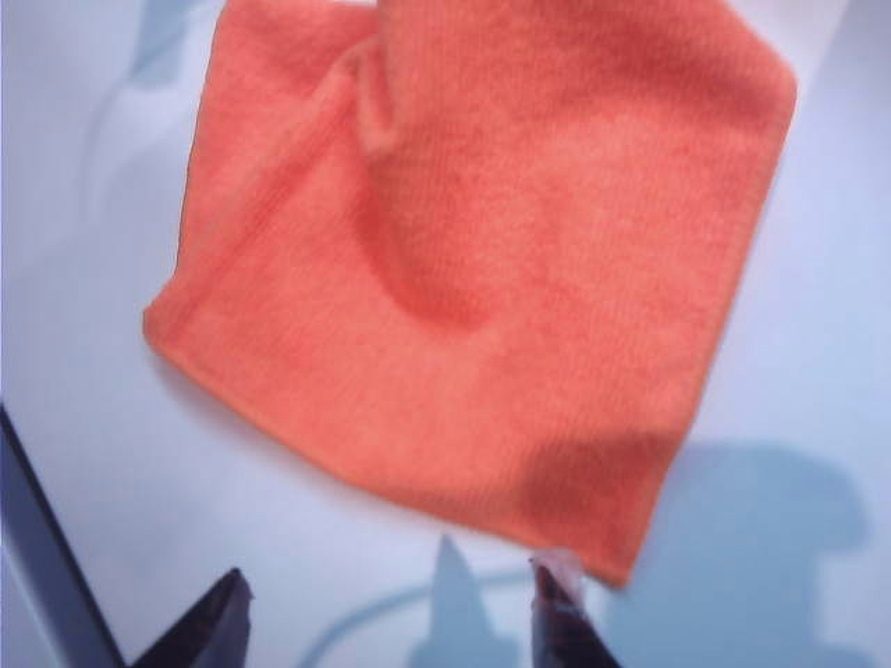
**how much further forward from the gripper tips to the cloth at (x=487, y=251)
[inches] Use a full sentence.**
The axial distance from the jaws to the cloth at (x=487, y=251) is 3.9 in.

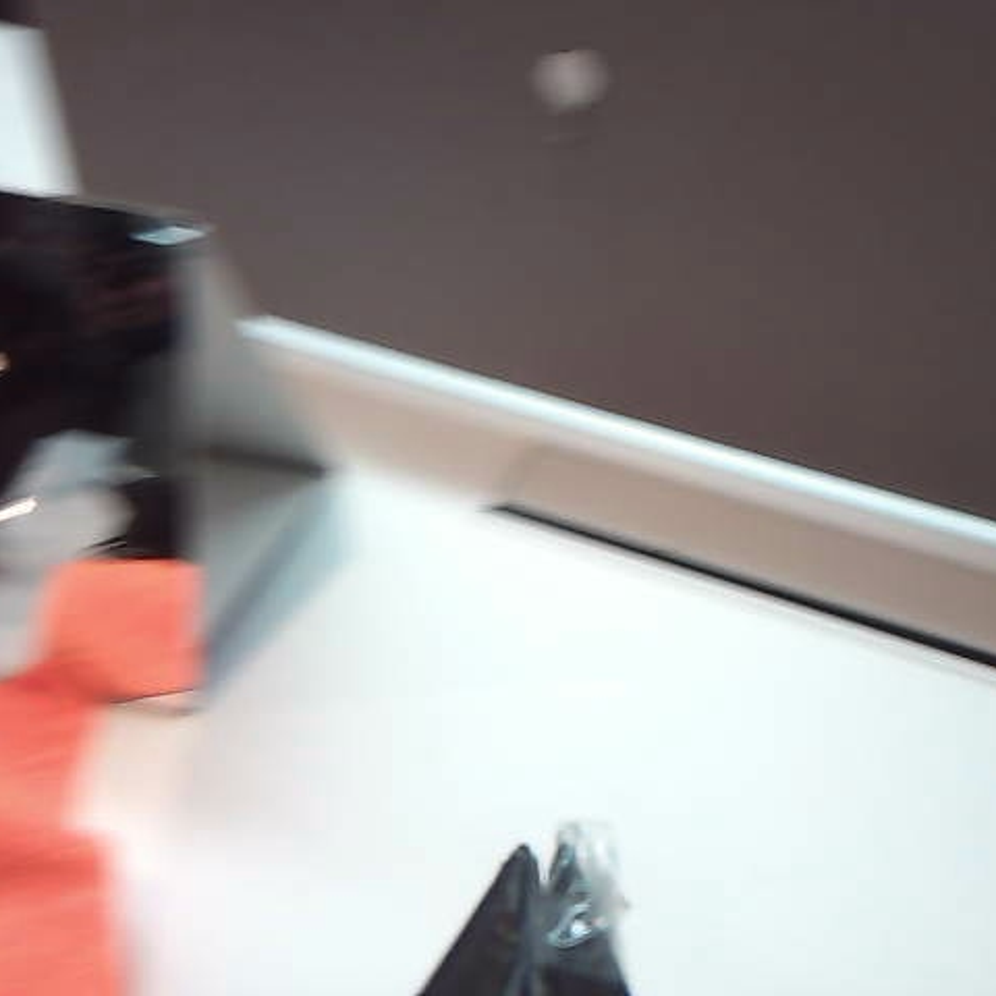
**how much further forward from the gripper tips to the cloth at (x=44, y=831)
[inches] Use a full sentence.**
The axial distance from the jaws to the cloth at (x=44, y=831) is 6.6 in.

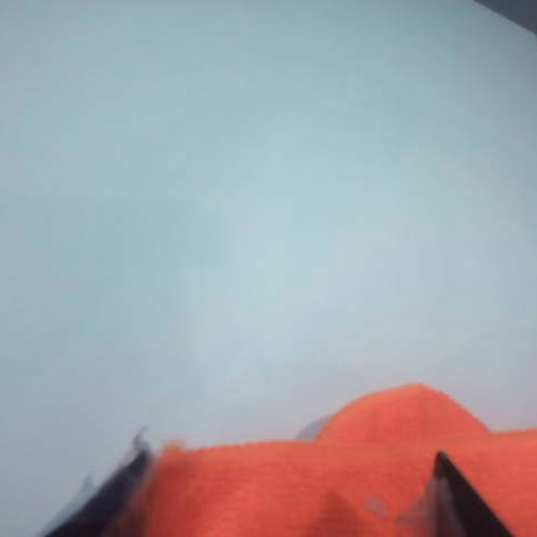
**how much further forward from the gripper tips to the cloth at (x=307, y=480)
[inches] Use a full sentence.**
The axial distance from the jaws to the cloth at (x=307, y=480) is 1.1 in.

